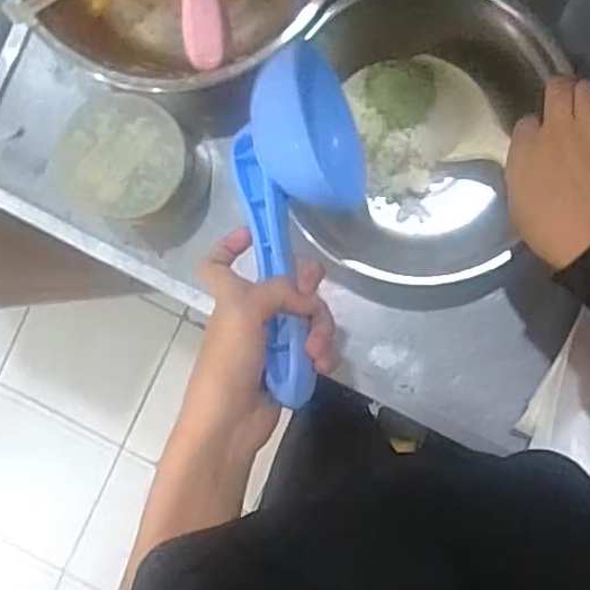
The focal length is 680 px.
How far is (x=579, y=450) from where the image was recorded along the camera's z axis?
0.487 meters

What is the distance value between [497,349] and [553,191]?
0.555 ft

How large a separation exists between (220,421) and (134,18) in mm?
377

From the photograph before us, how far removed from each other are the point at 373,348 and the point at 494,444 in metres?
0.123

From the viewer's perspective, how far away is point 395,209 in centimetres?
53.8

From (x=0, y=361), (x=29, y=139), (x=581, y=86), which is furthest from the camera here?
(x=0, y=361)

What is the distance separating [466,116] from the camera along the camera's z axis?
48.5cm

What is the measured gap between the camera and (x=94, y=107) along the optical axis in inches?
19.22

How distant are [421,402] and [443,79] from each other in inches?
9.76

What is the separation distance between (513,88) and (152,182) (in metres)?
0.279

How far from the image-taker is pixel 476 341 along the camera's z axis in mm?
529

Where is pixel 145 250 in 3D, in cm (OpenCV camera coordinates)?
(-12.0, -3.6, 57.0)

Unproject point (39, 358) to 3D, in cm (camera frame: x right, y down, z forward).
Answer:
(-54.3, 13.9, 151.1)

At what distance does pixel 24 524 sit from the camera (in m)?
1.599

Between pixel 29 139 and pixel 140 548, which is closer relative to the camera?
pixel 140 548

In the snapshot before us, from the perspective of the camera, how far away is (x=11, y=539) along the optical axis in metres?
1.595

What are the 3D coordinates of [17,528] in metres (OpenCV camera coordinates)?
(-0.627, 0.536, 1.596)

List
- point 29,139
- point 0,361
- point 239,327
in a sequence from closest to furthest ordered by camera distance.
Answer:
point 239,327 < point 29,139 < point 0,361

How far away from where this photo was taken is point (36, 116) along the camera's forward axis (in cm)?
58.2

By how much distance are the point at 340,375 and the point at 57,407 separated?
1.178m

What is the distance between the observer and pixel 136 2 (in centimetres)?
55.9

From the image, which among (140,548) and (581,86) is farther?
(581,86)
